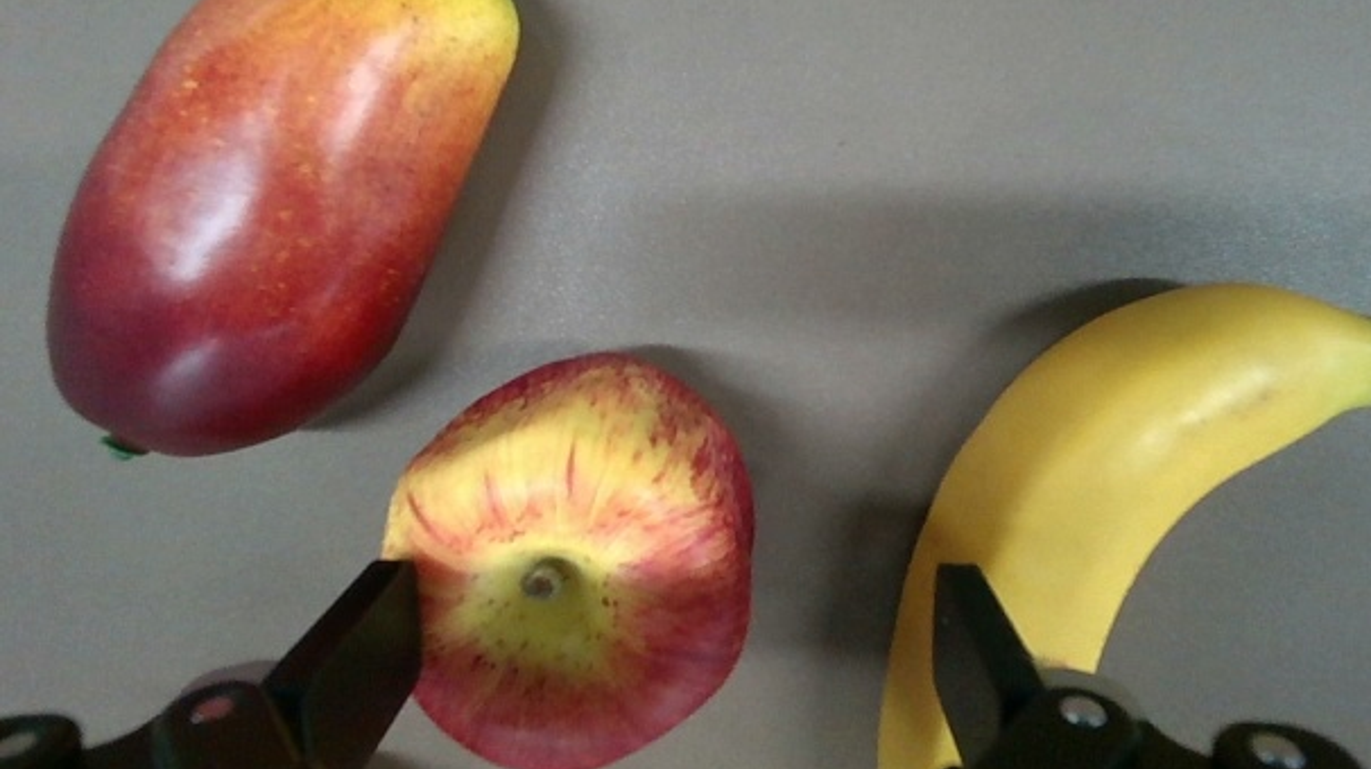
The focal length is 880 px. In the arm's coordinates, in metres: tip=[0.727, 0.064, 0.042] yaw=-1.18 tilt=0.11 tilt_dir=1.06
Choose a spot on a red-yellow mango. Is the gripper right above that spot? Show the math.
Red-yellow mango: at (272, 182)
Going straight down, the gripper lands at: (676, 612)
Gap right in the picture ~ -0.070 m
Gap up in the picture ~ 0.082 m
Picture right, in the arm's axes = (cos(yaw), sin(yaw)) = (cos(-1.18), sin(-1.18)) = (0.381, -0.925)
Picture up, in the arm's axes = (-sin(yaw), cos(yaw)) = (0.925, 0.381)
Move = gap right * picture right + gap up * picture up = -0.070 * (0.381, -0.925) + 0.082 * (0.925, 0.381) = (0.049, 0.096) m
New position = tip + move = (0.727, 0.064) + (0.049, 0.096) = (0.776, 0.160) m
Distance to move = sqrt(0.049**2 + 0.096**2) = 0.108 m
Lined up (within 0.02 m)? 0.108 >= 0.02, so no
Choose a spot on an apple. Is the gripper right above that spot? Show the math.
Apple: at (578, 562)
Going straight down, the gripper lands at: (676, 612)
Gap right in the picture ~ -0.014 m
Gap up in the picture ~ 0.016 m
Picture right, in the arm's axes = (cos(yaw), sin(yaw)) = (cos(-1.18), sin(-1.18)) = (0.381, -0.925)
Picture up, in the arm's axes = (-sin(yaw), cos(yaw)) = (0.925, 0.381)
Move = gap right * picture right + gap up * picture up = -0.014 * (0.381, -0.925) + 0.016 * (0.925, 0.381) = (0.009, 0.019) m
New position = tip + move = (0.727, 0.064) + (0.009, 0.019) = (0.736, 0.083) m
Distance to move = sqrt(0.009**2 + 0.019**2) = 0.021 m
Lined up (within 0.02 m)? 0.021 >= 0.02, so no
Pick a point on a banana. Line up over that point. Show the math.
Banana: at (1109, 498)
Going straight down, the gripper lands at: (676, 612)
Gap right in the picture ~ 0.082 m
Gap up in the picture ~ 0.020 m
Picture right, in the arm's axes = (cos(yaw), sin(yaw)) = (cos(-1.18), sin(-1.18)) = (0.381, -0.925)
Picture up, in the arm's axes = (-sin(yaw), cos(yaw)) = (0.925, 0.381)
Move = gap right * picture right + gap up * picture up = 0.082 * (0.381, -0.925) + 0.020 * (0.925, 0.381) = (0.050, -0.068) m
New position = tip + move = (0.727, 0.064) + (0.050, -0.068) = (0.777, -0.004) m
Distance to move = sqrt(0.050**2 + (-0.068)**2) = 0.084 m
Lined up to begin with (within 0.02 m)? 0.084 >= 0.02, so no
